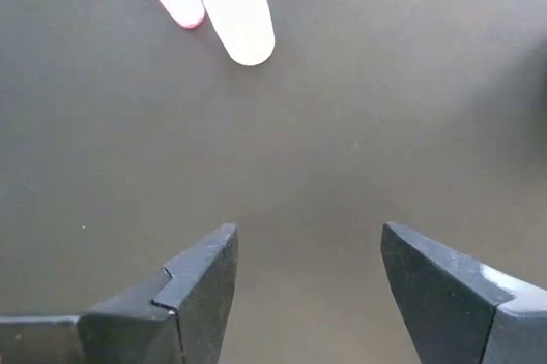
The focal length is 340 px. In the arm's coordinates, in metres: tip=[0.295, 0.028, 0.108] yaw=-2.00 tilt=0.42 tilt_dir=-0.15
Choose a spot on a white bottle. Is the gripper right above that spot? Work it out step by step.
White bottle: at (240, 17)
Spot straight below the gripper: (325, 222)
Gap right in the image: about -0.043 m
Gap up in the image: about 0.112 m
Image right, in the arm's axes = (cos(yaw), sin(yaw)) = (cos(-2.00), sin(-2.00)) = (-0.416, -0.909)
Image up, in the arm's axes = (-sin(yaw), cos(yaw)) = (0.909, -0.416)
Move = gap right * image right + gap up * image up = -0.043 * (-0.416, -0.909) + 0.112 * (0.909, -0.416) = (0.120, -0.008) m
New position = tip + move = (0.295, 0.028) + (0.120, -0.008) = (0.415, 0.020) m
Distance to move = sqrt(0.120^2 + (-0.008)^2) = 0.120 m
Lined up (within 0.02 m)? 0.120 >= 0.02, so no
